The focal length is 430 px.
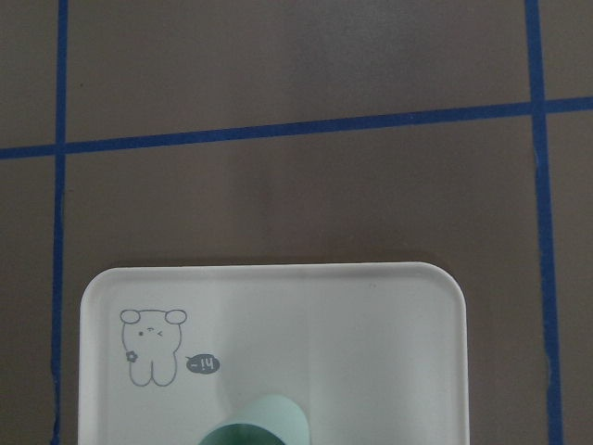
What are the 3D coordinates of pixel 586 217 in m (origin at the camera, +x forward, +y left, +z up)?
(0.313, -0.213, 0.003)

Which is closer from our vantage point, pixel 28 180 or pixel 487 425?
pixel 487 425

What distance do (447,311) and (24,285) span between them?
36.7 cm

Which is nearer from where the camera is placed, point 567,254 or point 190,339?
point 567,254

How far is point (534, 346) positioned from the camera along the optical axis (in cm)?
31.5

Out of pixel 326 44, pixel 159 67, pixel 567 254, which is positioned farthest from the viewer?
pixel 159 67

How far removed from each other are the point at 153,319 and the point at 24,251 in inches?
5.58

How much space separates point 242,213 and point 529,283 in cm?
22.8

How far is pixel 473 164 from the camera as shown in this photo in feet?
1.079

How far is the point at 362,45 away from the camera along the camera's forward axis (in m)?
0.347

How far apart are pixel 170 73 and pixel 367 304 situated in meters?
0.259

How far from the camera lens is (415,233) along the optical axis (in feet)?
1.093

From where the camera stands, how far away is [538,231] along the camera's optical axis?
31.8 cm

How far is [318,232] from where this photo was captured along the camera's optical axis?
346mm

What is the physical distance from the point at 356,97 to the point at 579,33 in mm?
172

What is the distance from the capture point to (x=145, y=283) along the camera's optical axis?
1.196ft

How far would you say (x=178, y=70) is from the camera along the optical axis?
37.4cm

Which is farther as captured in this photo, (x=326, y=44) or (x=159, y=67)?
(x=159, y=67)

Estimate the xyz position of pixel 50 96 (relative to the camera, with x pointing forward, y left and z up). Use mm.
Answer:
(394, 228, 115)

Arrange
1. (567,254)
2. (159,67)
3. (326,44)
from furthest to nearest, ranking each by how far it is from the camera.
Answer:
(159,67) > (326,44) > (567,254)

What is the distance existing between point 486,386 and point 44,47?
1.576 feet

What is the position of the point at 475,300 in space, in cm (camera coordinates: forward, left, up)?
(32.3, -13.5, -6.0)

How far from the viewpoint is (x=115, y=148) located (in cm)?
38.0
